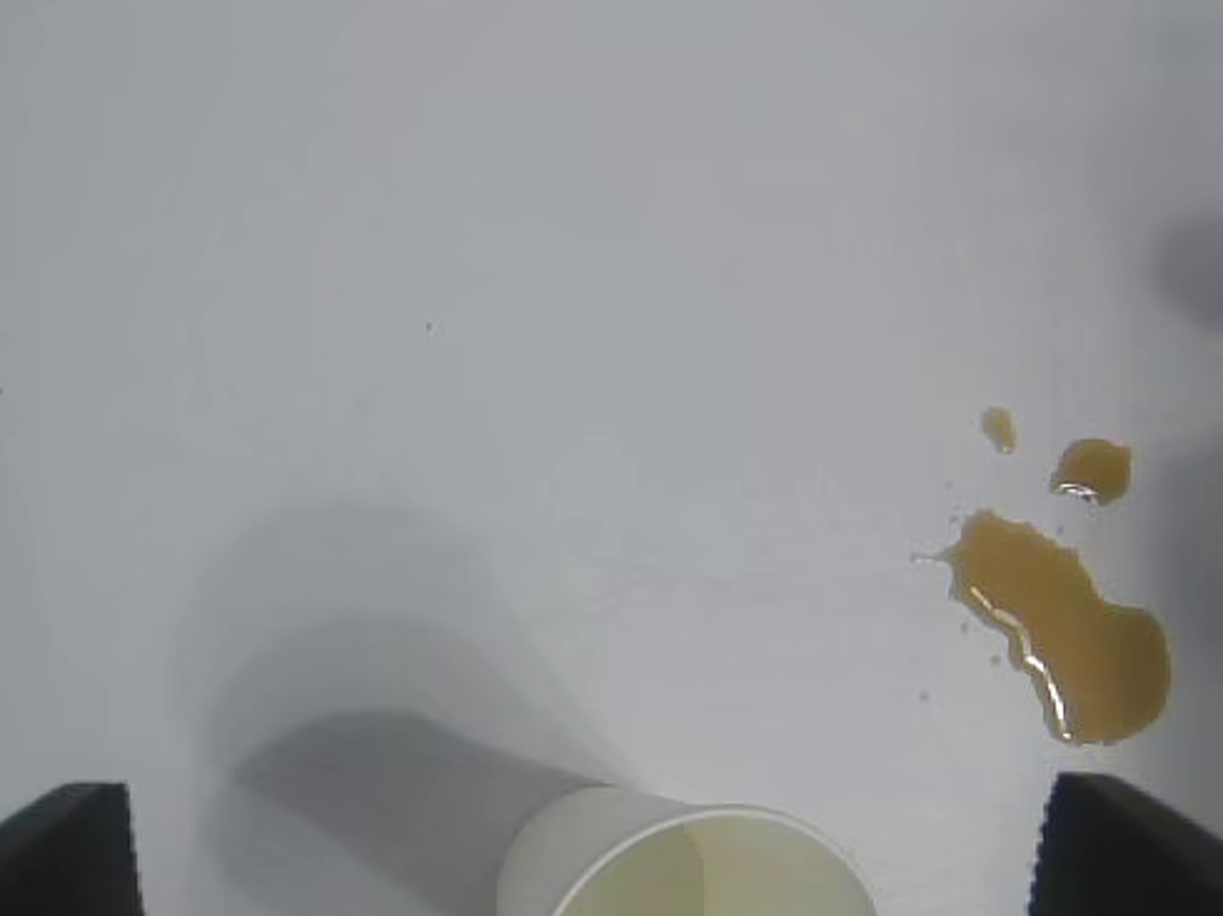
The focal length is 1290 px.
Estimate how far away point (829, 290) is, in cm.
33.0
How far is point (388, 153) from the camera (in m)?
0.302
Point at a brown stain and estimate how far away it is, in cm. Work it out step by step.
Location: (1096, 660)
Endpoints: (987, 513), (1142, 727)
Apparent size = sqrt((1142 - 987)^2 + (727 - 513)^2) = 264 px
Real size: about 7.3 cm
Distance = focal length * real size / apparent size = 1290 * 7.3 / 264 = 35.7 cm
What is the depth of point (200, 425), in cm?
29.0
